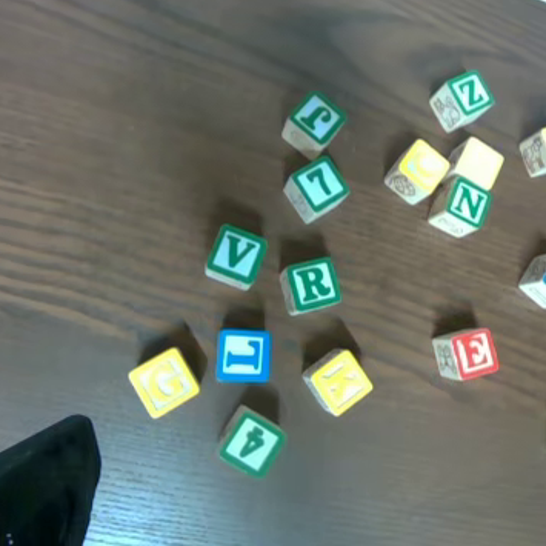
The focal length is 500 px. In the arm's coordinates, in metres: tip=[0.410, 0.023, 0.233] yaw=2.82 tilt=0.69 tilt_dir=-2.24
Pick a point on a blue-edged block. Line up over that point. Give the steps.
Blue-edged block: at (243, 345)
Spot straight below the gripper: (232, 386)
Offset right in the picture ≈ 0.002 m
Offset up in the picture ≈ 0.025 m
Picture right, in the arm's axes = (cos(yaw), sin(yaw)) = (cos(2.82), sin(2.82)) = (-0.949, 0.316)
Picture up, in the arm's axes = (-sin(yaw), cos(yaw)) = (-0.316, -0.949)
Move = offset right * picture right + offset up * picture up = 0.002 * (-0.949, 0.316) + 0.025 * (-0.316, -0.949) = (-0.010, -0.023) m
Goal = tip + move = (0.410, 0.023) + (-0.010, -0.023) = (0.400, 0.000) m
Distance to move = sqrt((-0.010)^2 + (-0.023)^2) = 0.025 m
Lined up to begin with (within 0.02 m)? 0.025 >= 0.02, so no
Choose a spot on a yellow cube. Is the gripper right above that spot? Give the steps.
Yellow cube: at (336, 379)
Spot straight below the gripper: (232, 386)
Offset right in the picture ≈ 0.059 m
Offset up in the picture ≈ 0.006 m
Picture right, in the arm's axes = (cos(yaw), sin(yaw)) = (cos(2.82), sin(2.82)) = (-0.949, 0.316)
Picture up, in the arm's axes = (-sin(yaw), cos(yaw)) = (-0.316, -0.949)
Move = offset right * picture right + offset up * picture up = 0.059 * (-0.949, 0.316) + 0.006 * (-0.316, -0.949) = (-0.058, 0.013) m
Goal = tip + move = (0.410, 0.023) + (-0.058, 0.013) = (0.352, 0.036) m
Distance to move = sqrt((-0.058)^2 + 0.013^2) = 0.059 m
Lined up (within 0.02 m)? 0.059 >= 0.02, so no
